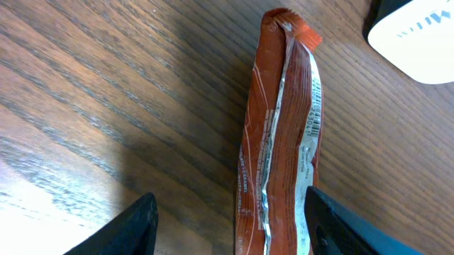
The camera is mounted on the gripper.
**Must the jaws be moved left so they line up with the orange snack packet near (279, 151)? Return a boolean.**
False

**What's the depth to the orange snack packet near (279, 151), in cm? Tell me briefly.**
10.0 centimeters.

